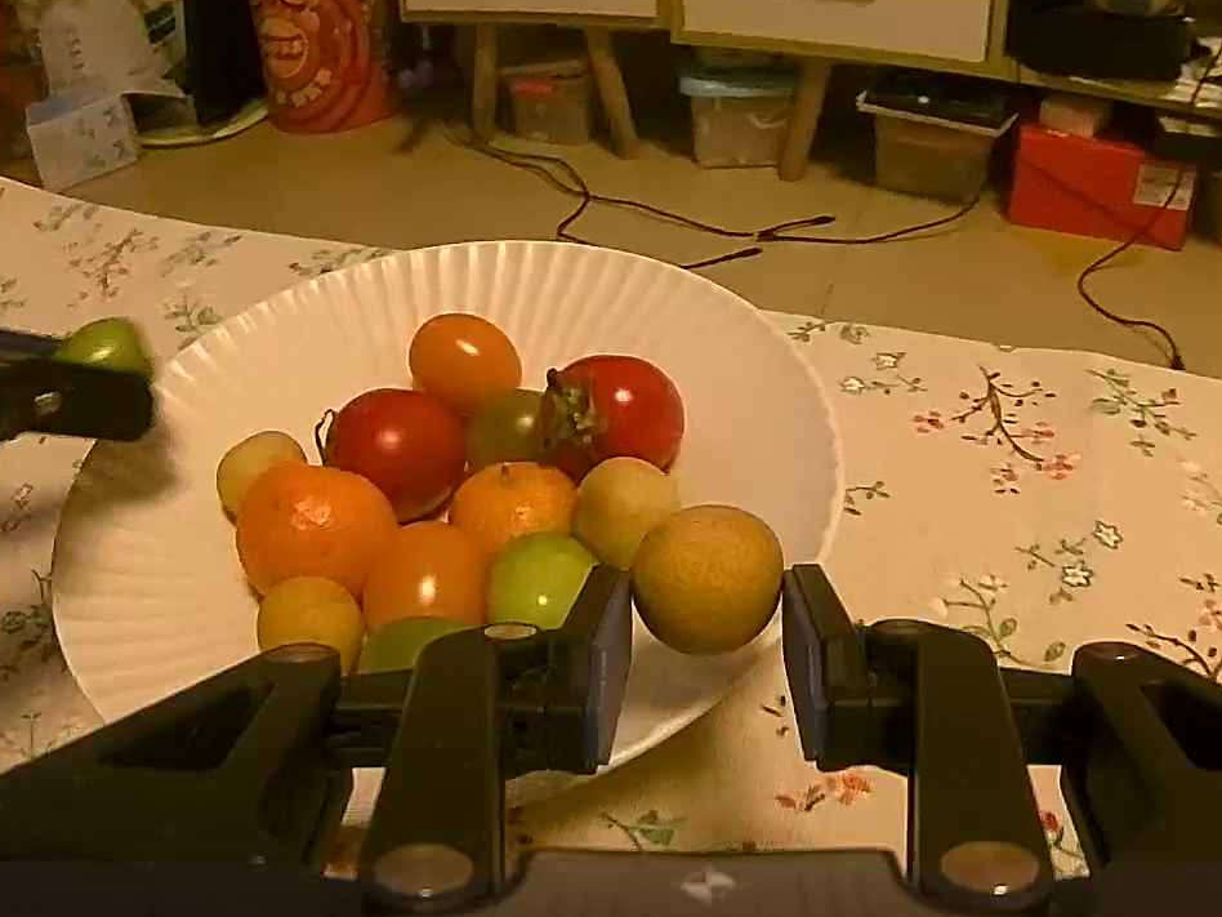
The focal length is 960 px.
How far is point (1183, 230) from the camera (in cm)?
105.7
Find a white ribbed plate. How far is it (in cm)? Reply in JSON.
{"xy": [148, 592], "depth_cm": 21.7}
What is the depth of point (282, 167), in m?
1.312
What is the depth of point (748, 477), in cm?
24.6
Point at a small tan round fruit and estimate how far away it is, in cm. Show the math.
Pixel: (708, 569)
Edge pixels: (699, 507), (718, 653)
Span in pixels = √((718 − 699)² + (653 − 507)²) = 147 px
Physical span ≈ 2.2 cm
Distance = focal length × physical span ÷ span in pixels = 960 × 2.2 ÷ 147 = 14.4 cm
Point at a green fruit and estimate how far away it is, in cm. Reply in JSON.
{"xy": [535, 581], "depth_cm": 20.3}
